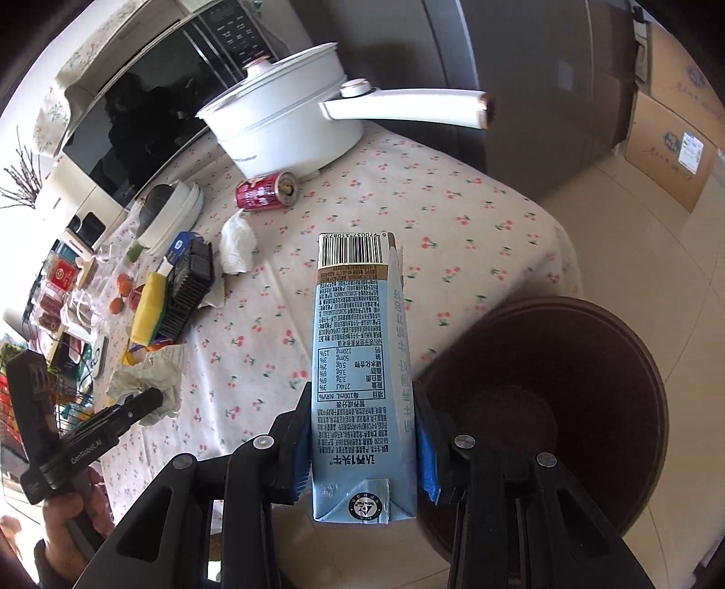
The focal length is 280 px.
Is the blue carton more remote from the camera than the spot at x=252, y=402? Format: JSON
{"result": false}
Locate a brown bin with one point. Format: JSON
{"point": [589, 385]}
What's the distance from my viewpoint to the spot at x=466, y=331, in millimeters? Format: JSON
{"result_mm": 210}
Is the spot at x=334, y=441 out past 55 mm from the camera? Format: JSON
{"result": true}
